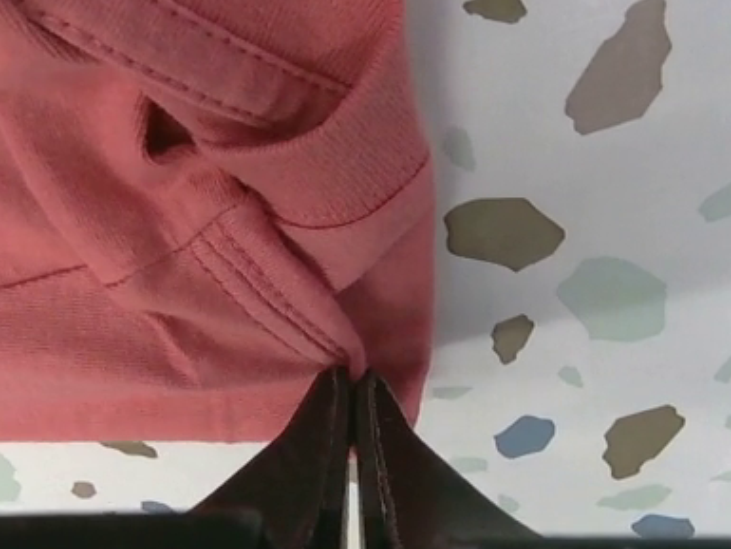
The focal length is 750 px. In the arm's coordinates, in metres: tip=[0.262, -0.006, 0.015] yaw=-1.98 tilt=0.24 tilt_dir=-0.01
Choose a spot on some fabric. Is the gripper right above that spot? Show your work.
Fabric: at (86, 179)
Going straight down, the gripper lands at: (358, 357)
Offset right in the picture ≈ -0.047 m
Offset up in the picture ≈ 0.043 m
Picture right, in the arm's axes = (cos(yaw), sin(yaw)) = (cos(-1.98), sin(-1.98)) = (-0.398, -0.917)
Picture up, in the arm's axes = (-sin(yaw), cos(yaw)) = (0.917, -0.398)
Move = offset right × picture right + offset up × picture up = -0.047 × (-0.398, -0.917) + 0.043 × (0.917, -0.398) = (0.058, 0.026) m
Target = tip + move = (0.262, -0.006) + (0.058, 0.026) = (0.320, 0.020) m
Length of the move = √(0.058² + 0.026²) = 0.064 m
Lined up (within 0.02 m)? 0.064 ≥ 0.02, so no
